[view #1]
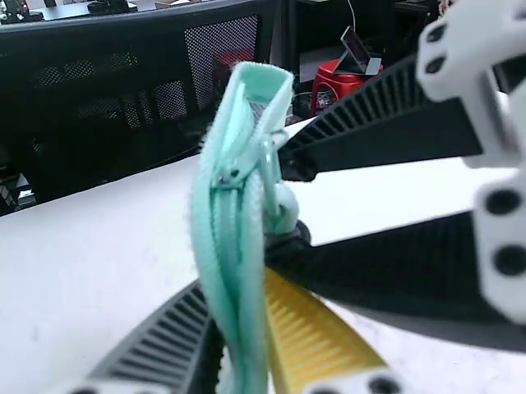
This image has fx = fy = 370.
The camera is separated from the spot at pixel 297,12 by 182 cm.
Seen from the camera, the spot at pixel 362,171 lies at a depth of 47 cm.
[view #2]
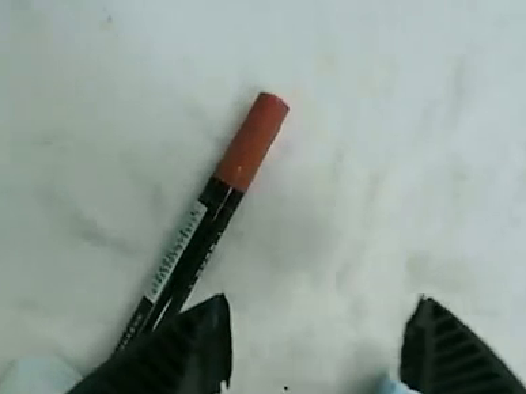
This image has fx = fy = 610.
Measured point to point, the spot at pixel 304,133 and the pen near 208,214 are 3 cm apart.
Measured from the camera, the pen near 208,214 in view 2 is 16 cm away.
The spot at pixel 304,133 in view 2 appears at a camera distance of 17 cm.
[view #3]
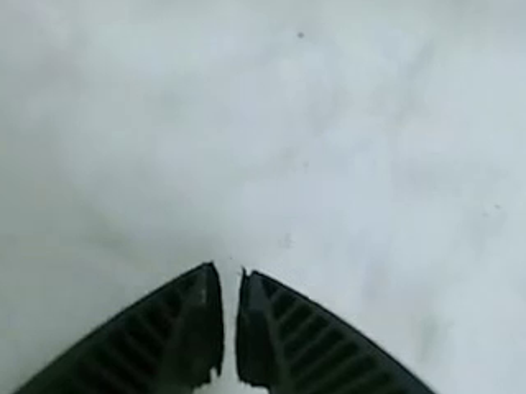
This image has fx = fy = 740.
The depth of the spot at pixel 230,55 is 14 cm.
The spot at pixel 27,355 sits 13 cm from the camera.
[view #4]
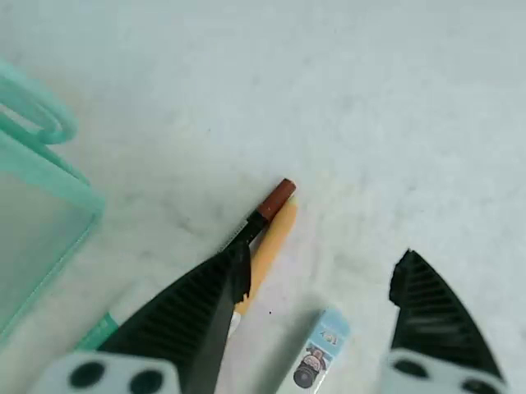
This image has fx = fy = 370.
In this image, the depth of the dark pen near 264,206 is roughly 20 cm.
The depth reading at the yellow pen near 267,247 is 20 cm.
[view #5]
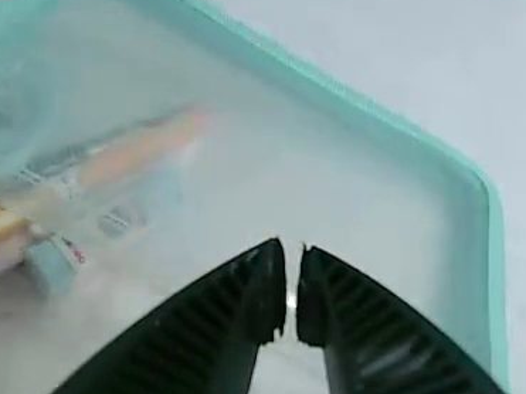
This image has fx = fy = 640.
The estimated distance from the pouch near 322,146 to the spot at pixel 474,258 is 8 cm.
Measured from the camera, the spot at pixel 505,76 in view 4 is 24 cm away.
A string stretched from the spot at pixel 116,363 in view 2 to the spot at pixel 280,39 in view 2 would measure 10 cm.
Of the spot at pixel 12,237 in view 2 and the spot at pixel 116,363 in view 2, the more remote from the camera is the spot at pixel 12,237 in view 2.
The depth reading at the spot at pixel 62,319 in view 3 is 14 cm.
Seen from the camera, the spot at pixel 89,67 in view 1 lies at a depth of 49 cm.
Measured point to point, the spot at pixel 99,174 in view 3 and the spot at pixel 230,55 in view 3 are 3 cm apart.
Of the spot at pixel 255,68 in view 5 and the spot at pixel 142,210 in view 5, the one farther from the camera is the spot at pixel 255,68 in view 5.
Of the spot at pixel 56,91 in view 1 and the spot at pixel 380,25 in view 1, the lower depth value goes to the spot at pixel 56,91 in view 1.
